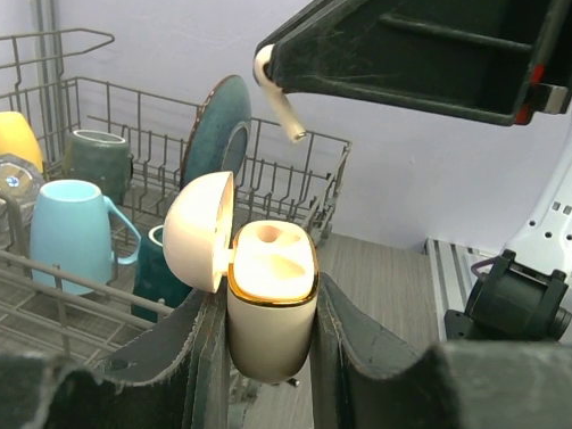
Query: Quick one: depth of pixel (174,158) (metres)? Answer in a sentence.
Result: From where the picture was taken, pixel (174,158) is about 0.810 m away.
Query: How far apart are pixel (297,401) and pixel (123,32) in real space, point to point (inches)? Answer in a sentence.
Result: The distance separating pixel (297,401) and pixel (123,32) is roughly 25.5 in.
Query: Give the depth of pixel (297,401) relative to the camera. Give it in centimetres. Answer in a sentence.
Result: Relative to the camera, pixel (297,401) sits at a depth of 44.0 cm.
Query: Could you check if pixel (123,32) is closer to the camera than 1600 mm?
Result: Yes.
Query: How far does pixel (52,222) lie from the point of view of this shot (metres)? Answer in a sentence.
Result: From the lens, pixel (52,222) is about 0.432 m away.
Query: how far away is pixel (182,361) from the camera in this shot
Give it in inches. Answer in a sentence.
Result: In camera coordinates, pixel (182,361) has a depth of 2.9 in.
